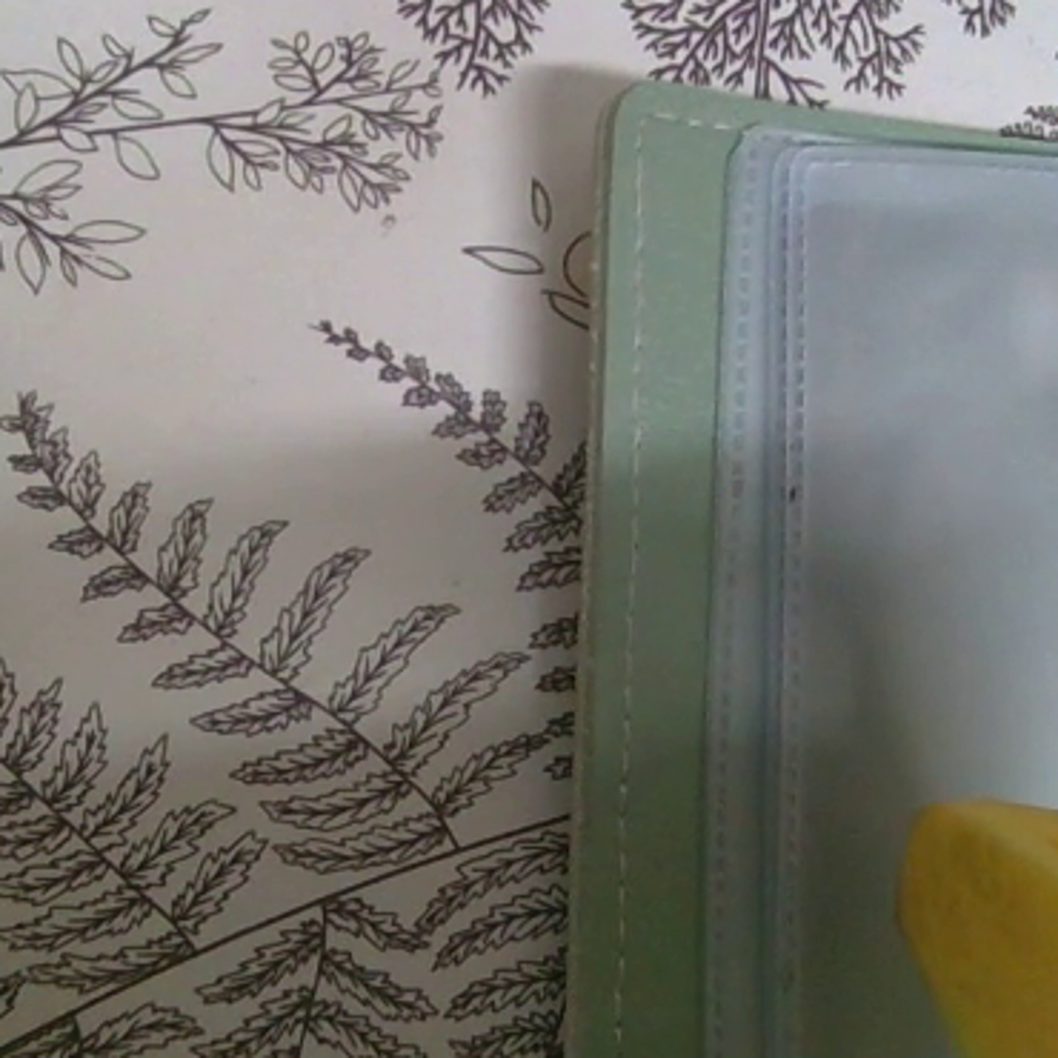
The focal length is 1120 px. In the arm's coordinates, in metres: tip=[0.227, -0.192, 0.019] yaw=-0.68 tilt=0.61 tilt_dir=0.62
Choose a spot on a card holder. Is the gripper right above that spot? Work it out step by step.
Card holder: pixel (990, 567)
Spot straight below the gripper: (417, 827)
Error right in the image ≈ 0.054 m
Error up in the image ≈ 0.023 m
Image right, in the arm's axes = (cos(yaw), sin(yaw)) = (cos(-0.68), sin(-0.68)) = (0.778, -0.629)
Image up, in the arm's axes = (-sin(yaw), cos(yaw)) = (0.629, 0.778)
Move = error right * image right + error up * image up = 0.054 * (0.778, -0.629) + 0.023 * (0.629, 0.778) = (0.056, -0.016) m
Target = tip + move = (0.227, -0.192) + (0.056, -0.016) = (0.283, -0.208) m
Length of the move = sqrt(0.056^2 + (-0.016)^2) = 0.058 m
Lined up (within 0.02 m)? 0.058 >= 0.02, so no
